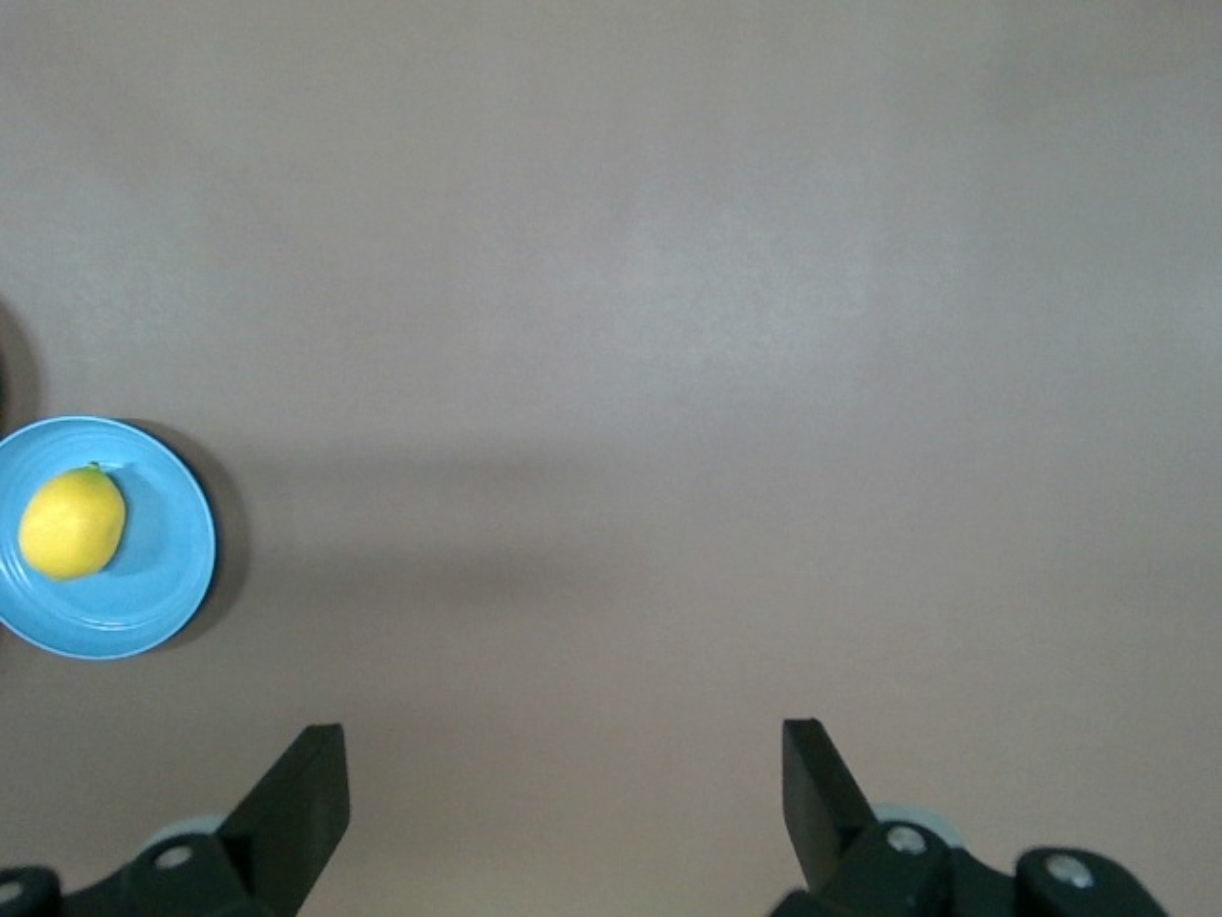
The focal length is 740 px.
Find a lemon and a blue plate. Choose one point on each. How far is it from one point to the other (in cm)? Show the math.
Lemon: pixel (69, 533), depth ≈ 54.6 cm
Blue plate: pixel (125, 610), depth ≈ 60.5 cm
Gap across the image ≈ 6.9 cm
Depth gap = 60.5 − 54.6 = 5.9 cm
Distance = √(gap across the image² + depth gap²) = √(6.9² + 5.9²) = 9.1 cm
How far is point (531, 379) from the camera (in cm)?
60.1
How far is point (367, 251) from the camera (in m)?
0.586
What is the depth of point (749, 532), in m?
0.620
